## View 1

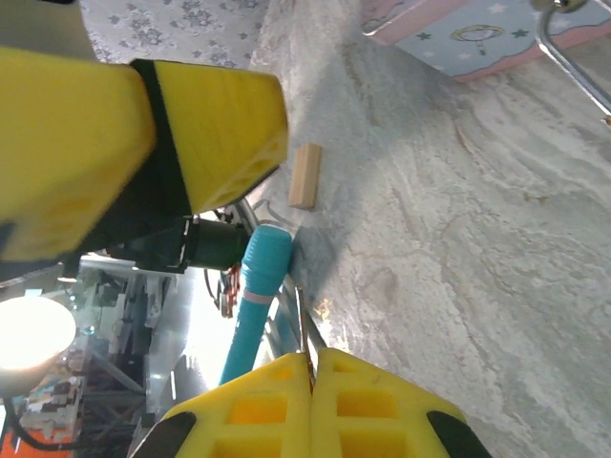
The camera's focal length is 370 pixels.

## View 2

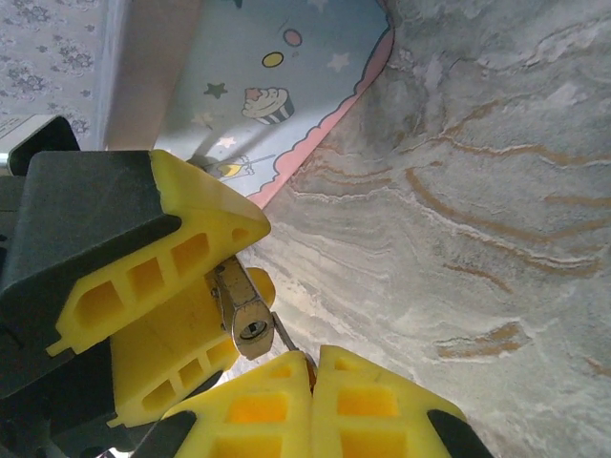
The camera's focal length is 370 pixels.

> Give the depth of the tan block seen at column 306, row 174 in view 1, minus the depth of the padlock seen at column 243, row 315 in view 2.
262 mm
